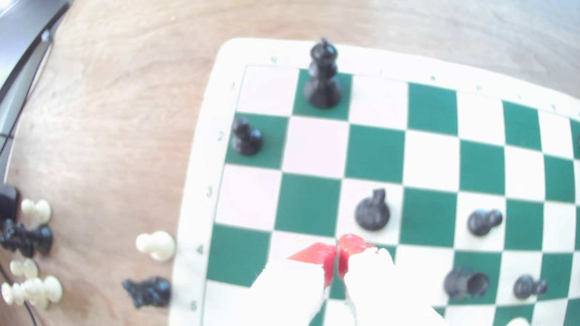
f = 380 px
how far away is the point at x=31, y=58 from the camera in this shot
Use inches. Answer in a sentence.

It's roughly 11.1 in from the lens.

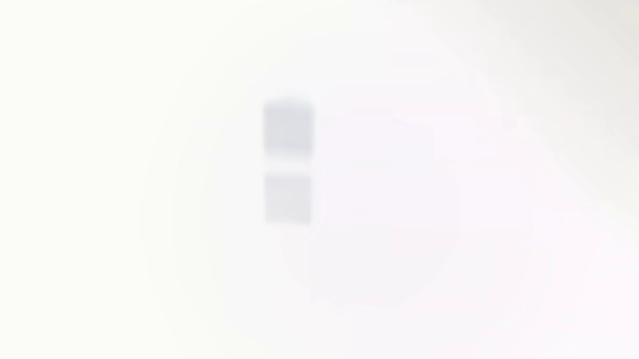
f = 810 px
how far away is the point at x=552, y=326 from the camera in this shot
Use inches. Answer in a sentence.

It's roughly 54.9 in from the lens.

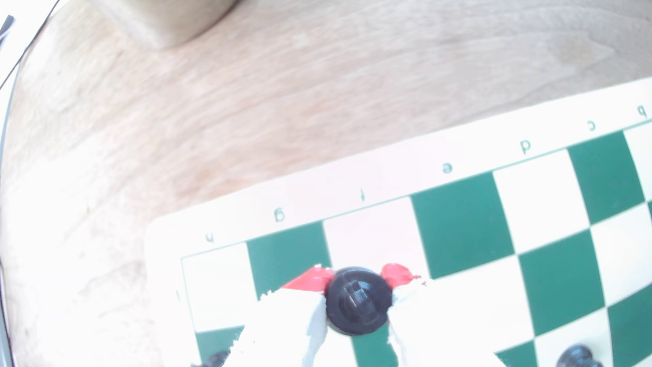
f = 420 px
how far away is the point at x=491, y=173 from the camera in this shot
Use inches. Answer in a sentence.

It's roughly 6.6 in from the lens.

